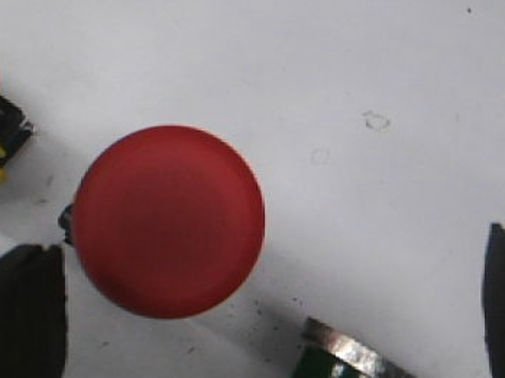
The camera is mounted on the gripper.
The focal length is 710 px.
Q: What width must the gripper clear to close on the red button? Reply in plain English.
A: The width of the red button is 1.5 inches.
